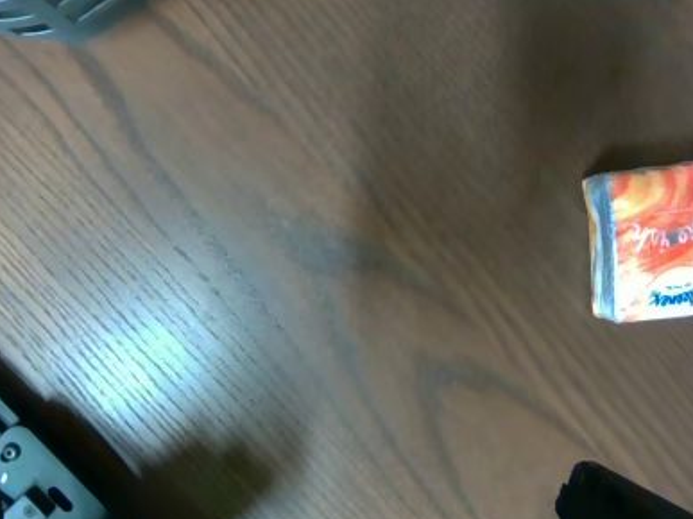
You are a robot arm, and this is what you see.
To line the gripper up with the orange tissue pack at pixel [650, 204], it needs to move 0.177 metres to the right.
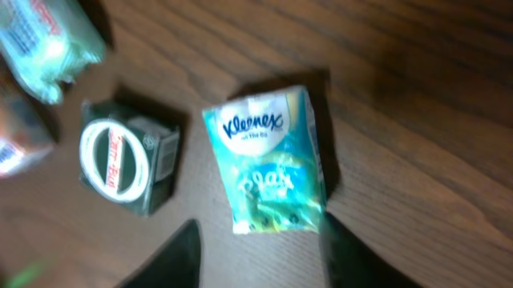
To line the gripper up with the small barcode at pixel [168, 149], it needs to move 0.055 metres to the left.
